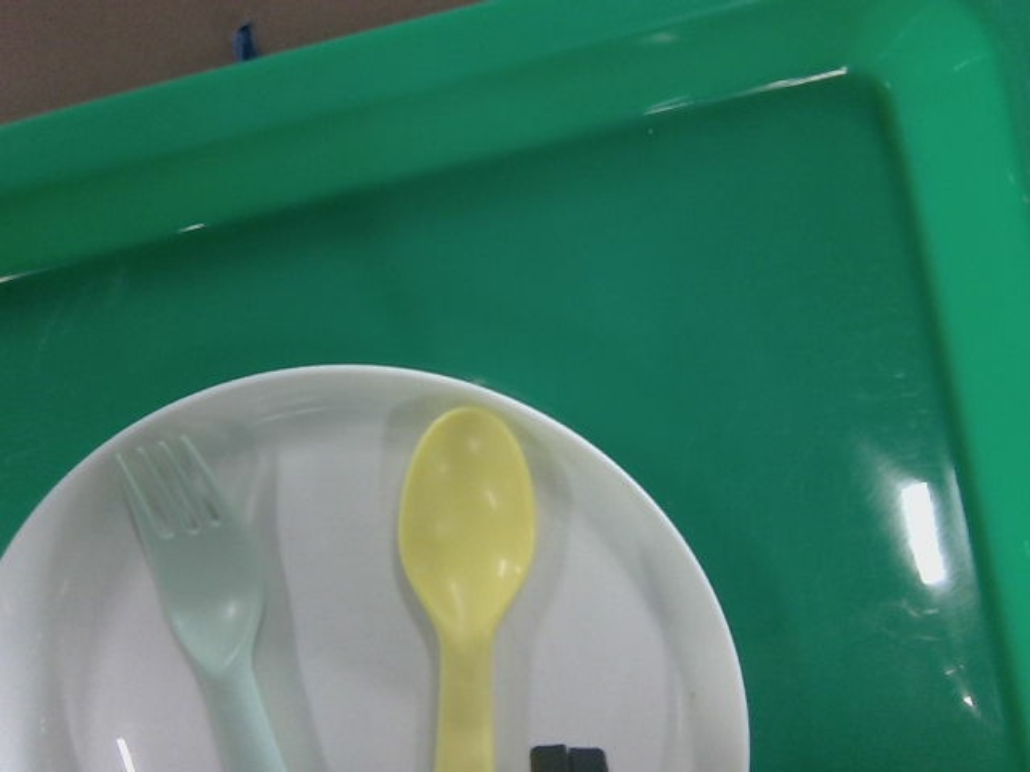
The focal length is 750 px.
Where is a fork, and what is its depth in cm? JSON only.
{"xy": [205, 563], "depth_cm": 18.5}
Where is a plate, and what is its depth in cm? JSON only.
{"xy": [617, 658], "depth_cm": 19.4}
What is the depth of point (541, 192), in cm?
19.2
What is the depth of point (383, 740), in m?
0.195
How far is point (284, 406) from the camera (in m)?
0.183
